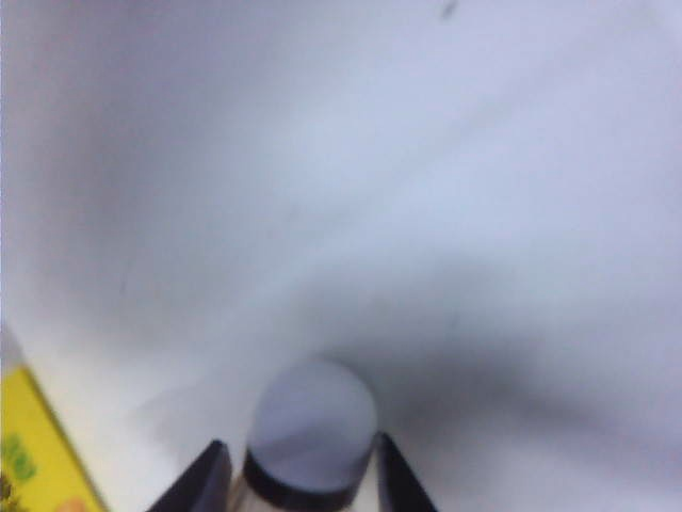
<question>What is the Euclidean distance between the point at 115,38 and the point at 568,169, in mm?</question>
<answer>100 mm</answer>
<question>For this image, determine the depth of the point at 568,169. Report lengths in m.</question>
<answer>0.073 m</answer>
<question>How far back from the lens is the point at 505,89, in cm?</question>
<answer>7.4 cm</answer>
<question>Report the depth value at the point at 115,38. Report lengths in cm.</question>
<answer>11.0 cm</answer>
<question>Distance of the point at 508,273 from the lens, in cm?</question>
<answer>8.4 cm</answer>
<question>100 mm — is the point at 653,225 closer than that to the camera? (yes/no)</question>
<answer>yes</answer>
